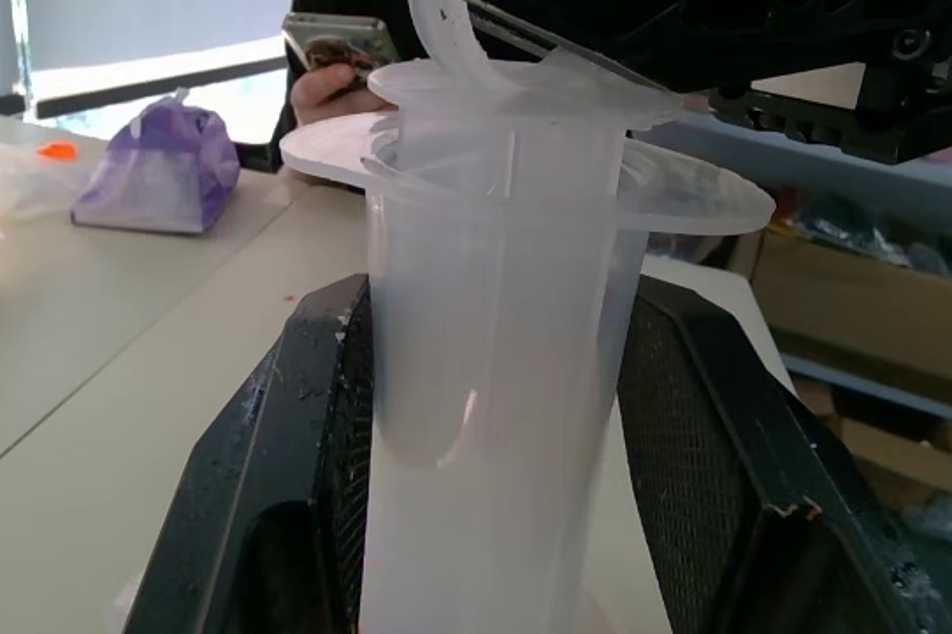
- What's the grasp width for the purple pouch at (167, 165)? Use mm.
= 99
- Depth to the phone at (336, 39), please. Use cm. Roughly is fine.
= 51
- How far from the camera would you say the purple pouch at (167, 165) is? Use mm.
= 512
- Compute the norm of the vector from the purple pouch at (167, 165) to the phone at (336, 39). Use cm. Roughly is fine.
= 16
